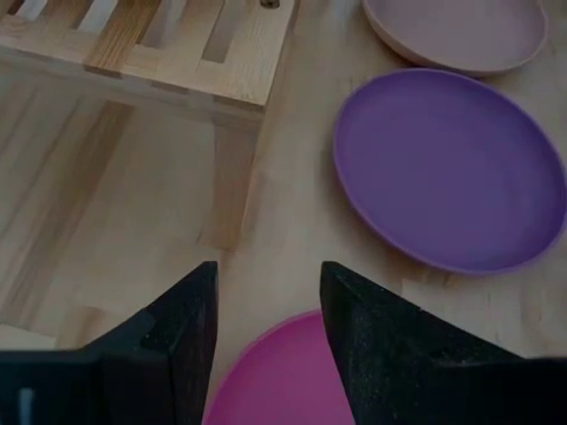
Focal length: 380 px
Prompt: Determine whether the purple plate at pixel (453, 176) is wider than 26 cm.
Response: No.

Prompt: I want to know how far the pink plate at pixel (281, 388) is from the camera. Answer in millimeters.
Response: Around 256 mm.

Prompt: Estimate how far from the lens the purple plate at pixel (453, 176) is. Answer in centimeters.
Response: Looks like 33.6 cm.

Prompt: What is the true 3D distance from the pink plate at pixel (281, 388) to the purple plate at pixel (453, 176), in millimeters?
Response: Estimated: 234 mm.

